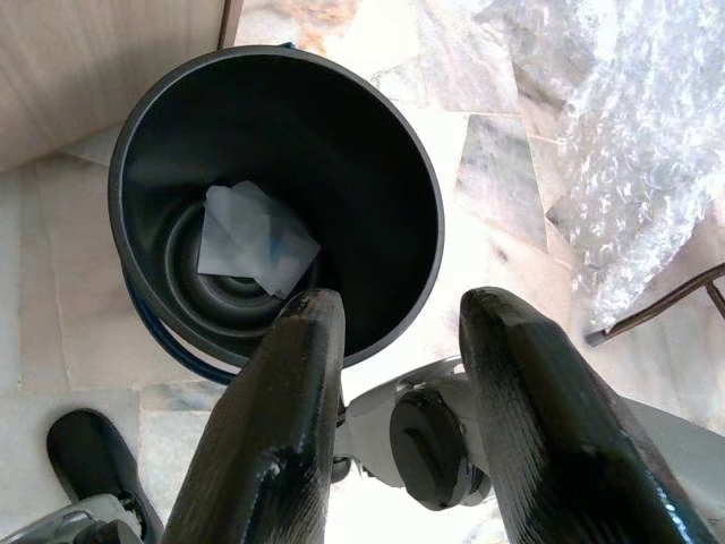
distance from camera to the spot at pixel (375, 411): 36.0 centimeters.
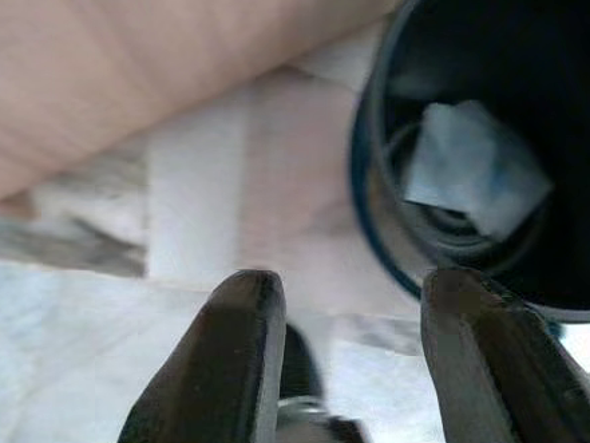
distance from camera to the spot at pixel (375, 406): 62.1 centimeters.
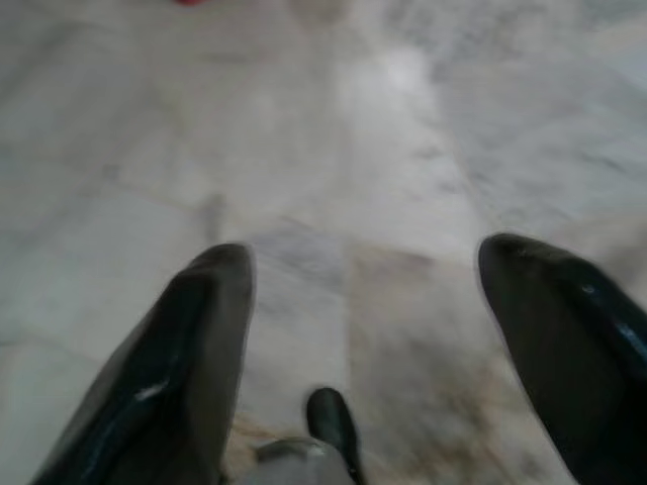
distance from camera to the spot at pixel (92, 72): 89.2 centimeters.
